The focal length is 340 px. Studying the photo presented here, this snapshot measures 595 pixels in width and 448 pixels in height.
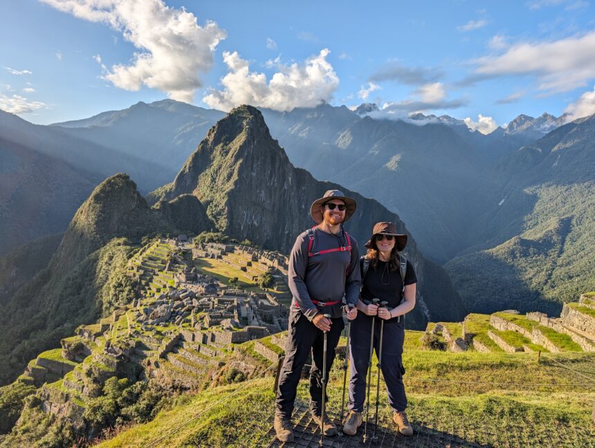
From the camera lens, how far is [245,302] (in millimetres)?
27391

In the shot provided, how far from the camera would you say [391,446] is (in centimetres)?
516

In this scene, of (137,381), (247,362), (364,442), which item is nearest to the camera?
(364,442)

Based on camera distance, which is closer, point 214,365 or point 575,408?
point 575,408

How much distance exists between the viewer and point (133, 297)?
144ft

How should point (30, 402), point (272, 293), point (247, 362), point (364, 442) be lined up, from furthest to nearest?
point (272, 293), point (30, 402), point (247, 362), point (364, 442)

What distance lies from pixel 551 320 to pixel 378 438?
24.7m

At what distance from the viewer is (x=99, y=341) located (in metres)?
28.1

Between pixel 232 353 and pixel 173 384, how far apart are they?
350 cm

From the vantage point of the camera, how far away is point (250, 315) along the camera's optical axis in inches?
925

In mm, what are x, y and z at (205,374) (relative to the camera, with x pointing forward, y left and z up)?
(15977, 4303, -7064)

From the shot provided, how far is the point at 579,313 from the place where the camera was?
20656 millimetres

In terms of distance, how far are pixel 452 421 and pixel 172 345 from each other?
17.5 m

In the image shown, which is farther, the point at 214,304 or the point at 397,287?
the point at 214,304

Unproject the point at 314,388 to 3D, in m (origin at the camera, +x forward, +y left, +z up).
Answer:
(5.50, -0.27, -2.66)

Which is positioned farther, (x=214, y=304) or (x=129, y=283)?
(x=129, y=283)

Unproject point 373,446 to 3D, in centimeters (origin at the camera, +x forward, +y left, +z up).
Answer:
(507, -114, -332)

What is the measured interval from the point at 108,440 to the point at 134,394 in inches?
385

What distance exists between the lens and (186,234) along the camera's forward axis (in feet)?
262

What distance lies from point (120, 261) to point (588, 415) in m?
63.8

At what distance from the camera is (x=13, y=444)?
1902 centimetres

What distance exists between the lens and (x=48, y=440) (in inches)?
659

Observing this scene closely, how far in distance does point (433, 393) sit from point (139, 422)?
11.2 m
